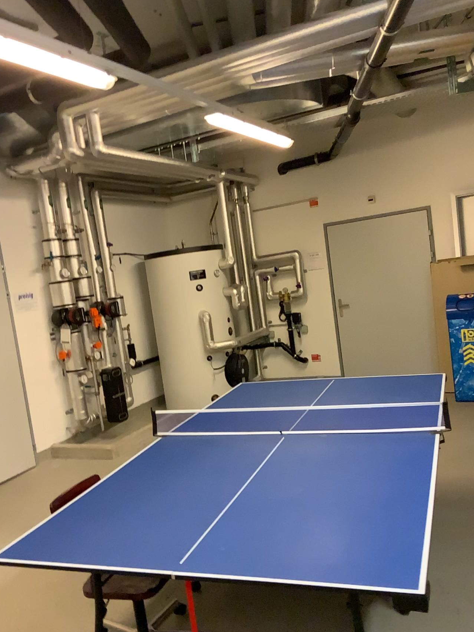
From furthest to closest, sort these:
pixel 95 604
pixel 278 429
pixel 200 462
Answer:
pixel 278 429 → pixel 200 462 → pixel 95 604

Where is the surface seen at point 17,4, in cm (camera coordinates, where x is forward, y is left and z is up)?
(371, 139, 197)

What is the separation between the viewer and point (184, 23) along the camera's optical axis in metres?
4.57

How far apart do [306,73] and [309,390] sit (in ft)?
7.56

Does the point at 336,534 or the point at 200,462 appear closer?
the point at 336,534

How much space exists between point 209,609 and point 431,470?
1315mm

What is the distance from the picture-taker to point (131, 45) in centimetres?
451

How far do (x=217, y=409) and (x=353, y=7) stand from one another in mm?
2702

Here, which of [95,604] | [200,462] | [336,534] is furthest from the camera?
[200,462]

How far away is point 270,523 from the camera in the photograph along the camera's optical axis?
2.08 metres

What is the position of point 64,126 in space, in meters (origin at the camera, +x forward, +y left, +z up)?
(4.58, 1.34, 1.48)

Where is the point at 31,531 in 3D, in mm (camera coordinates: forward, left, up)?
(2299, 808, -849)

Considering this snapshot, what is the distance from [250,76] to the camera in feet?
13.5

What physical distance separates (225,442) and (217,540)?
104 cm

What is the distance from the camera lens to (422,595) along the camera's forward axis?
5.48 ft

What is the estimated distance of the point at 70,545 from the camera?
2097 mm

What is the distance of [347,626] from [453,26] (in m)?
3.66

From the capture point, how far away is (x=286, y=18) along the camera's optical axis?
4.08 m

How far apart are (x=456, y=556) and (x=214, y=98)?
344 cm

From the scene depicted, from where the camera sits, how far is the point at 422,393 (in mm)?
3621

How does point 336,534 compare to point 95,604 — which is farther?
point 95,604

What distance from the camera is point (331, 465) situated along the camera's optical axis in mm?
2559
